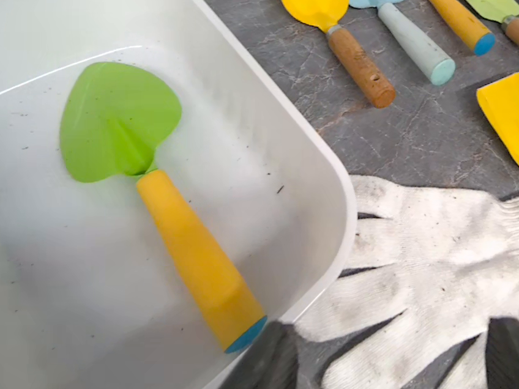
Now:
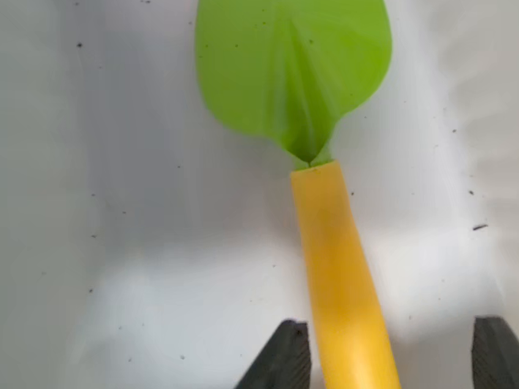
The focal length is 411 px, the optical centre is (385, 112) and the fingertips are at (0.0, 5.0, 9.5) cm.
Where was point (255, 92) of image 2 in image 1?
[104, 158]
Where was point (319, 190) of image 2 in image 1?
[153, 183]
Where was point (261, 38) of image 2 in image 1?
[101, 130]
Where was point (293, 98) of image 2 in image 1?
[127, 149]
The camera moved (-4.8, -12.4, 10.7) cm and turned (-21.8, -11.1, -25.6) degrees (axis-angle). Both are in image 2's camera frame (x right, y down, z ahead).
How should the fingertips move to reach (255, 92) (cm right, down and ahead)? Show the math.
In image 1: (104, 158)
Lens distortion: small
Corrected for the turn = (104, 158) rotated by (21.8, 11.1, 25.6) degrees = (231, -102)
Disparity in y = -102 - 92 = -194 px
Pixels from centre = -102 - 112 = -214 px
Depth = (focal length * move down - pixels from centre * move ahead) / disparity = (411 * (-12.4) - (-214) * 10.7) / (-194) = (-5096.4 - (-2289.8)) / (-194) = -2806.6 / (-194) = 14.5 cm
Right of the camera = (x - centre x) * depth / focal length = (255 - 385) * 14.5 / 411 = -4.6 cm
Down from the camera = (y - centre y) * depth / focal length = (92 - 112) * 14.5 / 411 = -0.7 cm
From the fingertips = (right, down, depth) - fingertips = (-4.6, -0.7, 14.5) - (0.0, 5.0, 9.5) = (-4.6, -5.7, 5.0) cm
Between the fingers? no
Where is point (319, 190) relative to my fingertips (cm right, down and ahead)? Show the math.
In image 1: (153, 183)
Lens distortion: small
Corrected for the turn = (153, 183) rotated by (21.8, 11.1, 25.6) degrees = (265, -57)
Disparity in y = -57 - 190 = -247 px
Pixels from centre = -57 - 112 = -169 px
Depth = (focal length * move down - pixels from centre * move ahead) / disparity = (411 * (-12.4) - (-169) * 10.7) / (-247) = (-5096.4 - (-1808.3)) / (-247) = -3288.1 / (-247) = 13.3 cm
Right of the camera = (x - centre x) * depth / focal length = (319 - 385) * 13.3 / 411 = -2.1 cm
Down from the camera = (y - centre y) * depth / focal length = (190 - 112) * 13.3 / 411 = 2.5 cm
From the fingertips = (right, down, depth) - fingertips = (-2.1, 2.5, 13.3) - (0.0, 5.0, 9.5) = (-2.1, -2.5, 3.8) cm
Between the fingers? no
